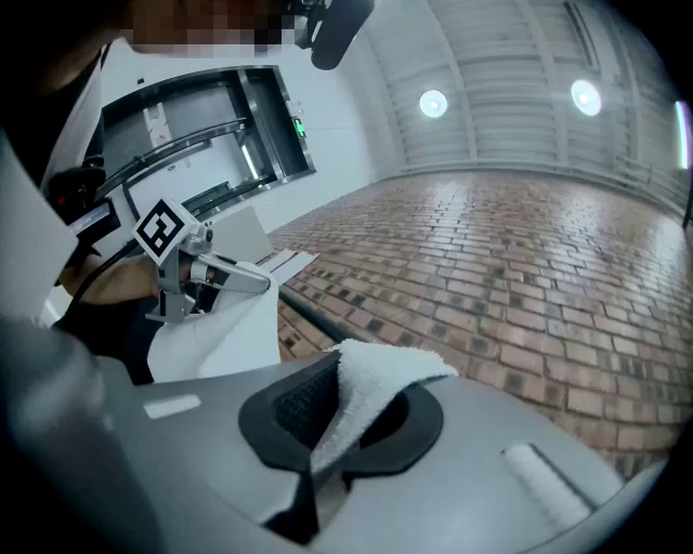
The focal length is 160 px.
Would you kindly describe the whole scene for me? A wide fisheye view shows a gripper close to the camera with white, fluffy material between its dark fingertips. On the left, a person is near another gripper-like device with a black and white square marker, beside a white wall with a dark-framed opening. A large brick surface fills the right side, and round lights shine from a pale, ribbed ceiling.
Depth to the surface at x=442, y=298, please. 45 cm
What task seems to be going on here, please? Someone appears to be handling a white cloth with hand-held grippers.
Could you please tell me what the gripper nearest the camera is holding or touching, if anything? A white, fluffy piece of cloth
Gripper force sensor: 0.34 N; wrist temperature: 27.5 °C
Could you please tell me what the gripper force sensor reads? The gripper force sensor reads 0.34 N.
Along the viewing direction, how far away is the black rail at x=313, y=317? 54 cm
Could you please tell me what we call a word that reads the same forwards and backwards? A palindrome
